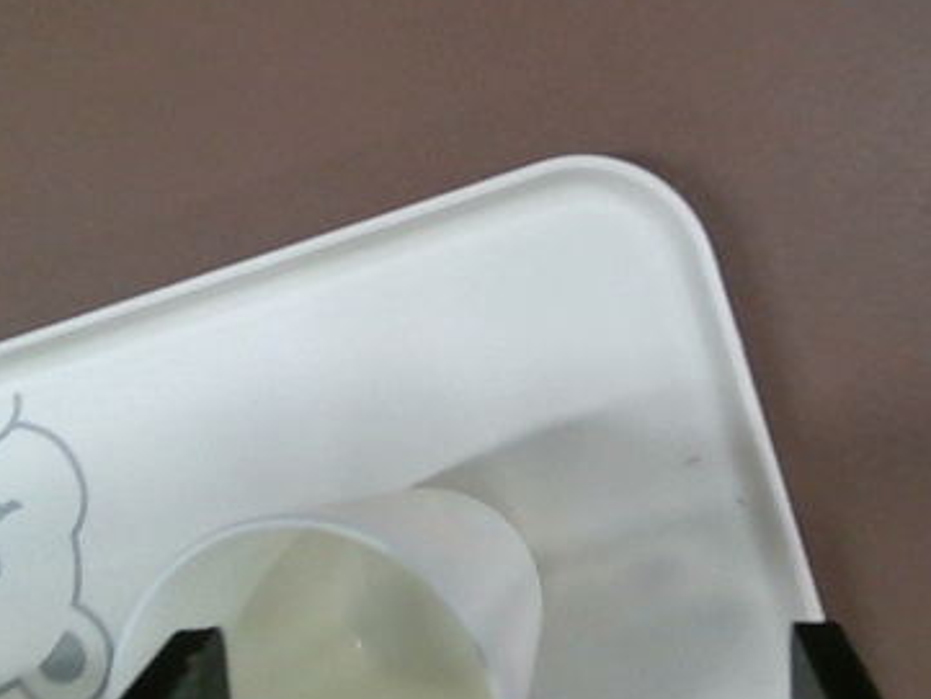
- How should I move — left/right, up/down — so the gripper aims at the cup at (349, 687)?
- Translate 4.2 cm to the left and 4.5 cm down.
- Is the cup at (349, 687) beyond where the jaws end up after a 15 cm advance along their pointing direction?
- no
